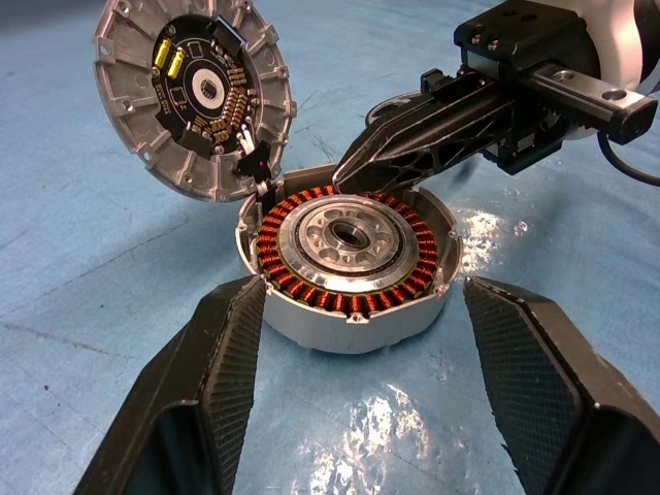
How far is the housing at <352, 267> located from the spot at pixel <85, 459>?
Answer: Somewhere around 111 mm.
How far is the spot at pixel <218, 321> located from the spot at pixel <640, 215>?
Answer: Somewhere around 276 mm.
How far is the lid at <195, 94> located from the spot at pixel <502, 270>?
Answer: Somewhere around 165 mm.
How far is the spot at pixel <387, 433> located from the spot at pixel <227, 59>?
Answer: Somewhere around 161 mm.
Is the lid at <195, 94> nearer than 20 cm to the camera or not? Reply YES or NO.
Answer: YES
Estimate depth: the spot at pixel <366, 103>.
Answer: Roughly 336 mm.
